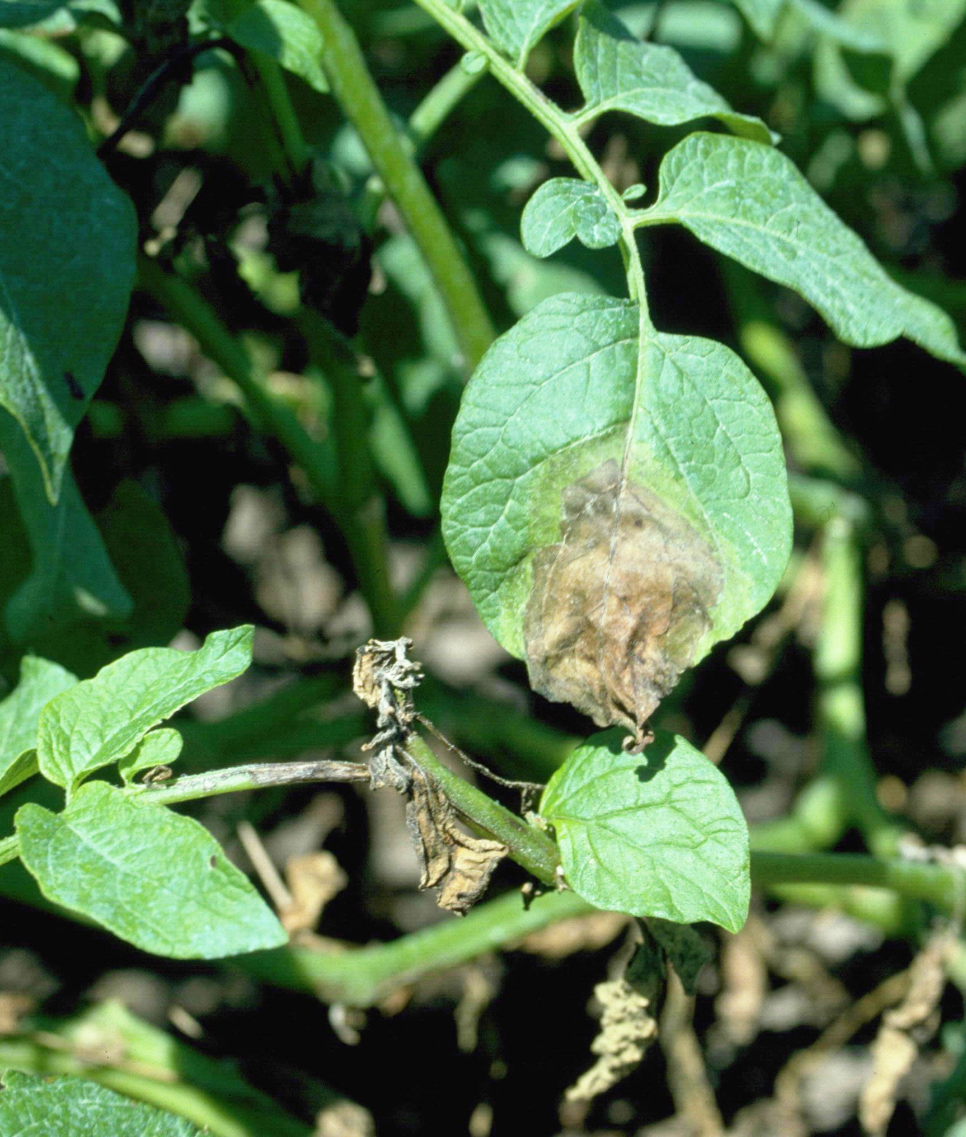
How much is the width of the green leaf located at (613, 501)?

46mm

The green leaf located at (613, 501) — depth?

241mm

Please tell me how long the blackened dried stem located at (246, 779) is.

31mm

